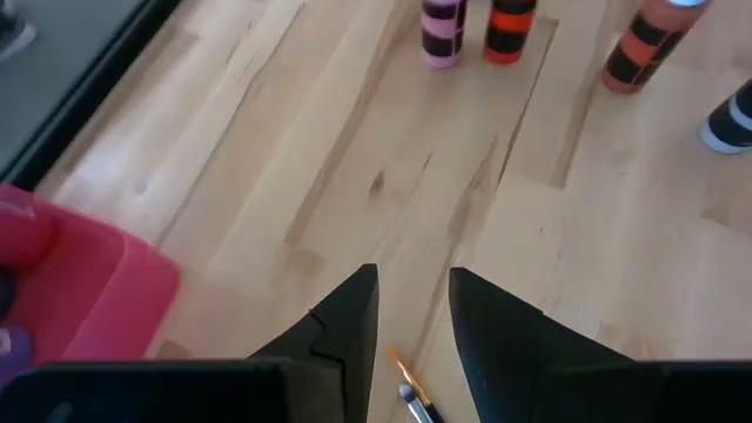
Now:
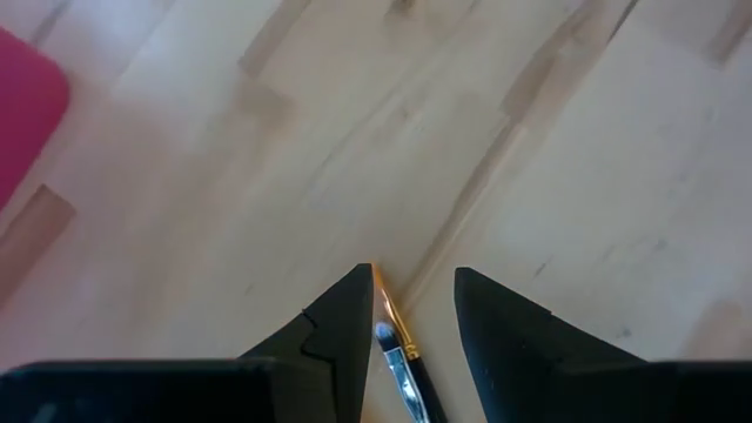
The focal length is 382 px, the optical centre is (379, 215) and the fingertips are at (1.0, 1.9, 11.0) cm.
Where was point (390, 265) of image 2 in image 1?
[400, 345]
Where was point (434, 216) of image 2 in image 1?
[421, 310]
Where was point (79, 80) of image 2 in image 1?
[184, 268]
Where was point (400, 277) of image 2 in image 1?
[408, 351]
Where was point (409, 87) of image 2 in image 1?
[390, 234]
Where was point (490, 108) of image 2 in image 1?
[440, 238]
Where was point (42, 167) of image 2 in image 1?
[166, 328]
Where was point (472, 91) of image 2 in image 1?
[428, 229]
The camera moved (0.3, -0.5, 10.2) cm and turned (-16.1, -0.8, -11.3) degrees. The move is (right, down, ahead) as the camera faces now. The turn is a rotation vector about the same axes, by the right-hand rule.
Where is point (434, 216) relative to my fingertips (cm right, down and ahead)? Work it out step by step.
In image 1: (421, 310)
Lens distortion: small
Corrected for the turn = (421, 310) rotated by (16.1, 0.8, 11.3) degrees = (417, 208)
Parallax in x = 417 - 434 = -17 px
Pixels from centre = 417 - 379 = 38 px
Depth = (focal length × move right - pixels from centre × move ahead) / parallax = (382 × 0.3 - 38 × 10.2) / (-17) = (114.6 - 387.6) / (-17) = -273 / (-17) = 16.1 cm
Right of the camera = (x - centre x) × depth / focal length = (434 - 379) × 16.1 / 382 = 2.3 cm
Down from the camera = (y - centre y) × depth / focal length = (216 - 215) × 16.1 / 382 = 0.0 cm
Offset = (right, down, depth) - fingertips = (2.3, 0.0, 16.1) - (1.0, 1.9, 11.0) = (1.3, -1.9, 5.1) cm
If I closed now, would that point be between the fingertips? no
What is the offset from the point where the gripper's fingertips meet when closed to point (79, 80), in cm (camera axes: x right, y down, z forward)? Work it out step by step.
In image 1: (184, 268)
Lens distortion: small
Corrected for the turn = (184, 268) rotated by (16.1, 0.8, 11.3) degrees = (192, 121)
Parallax in x = 192 - 79 = 113 px
Pixels from centre = 192 - 379 = -187 px
Depth = (focal length × move right - pixels from centre × move ahead) / parallax = (382 × 0.3 - (-187) × 10.2) / 113 = (114.6 - (-1907.4)) / 113 = 2022 / 113 = 17.9 cm
Right of the camera ≈ -14.3 cm
Down from the camera ≈ -6.4 cm
Offset = (right, down, depth) - fingertips = (-14.3, -6.4, 17.9) - (1.0, 1.9, 11.0) = (-15.3, -8.3, 6.9) cm
If I closed now, would that point be between the fingertips? no
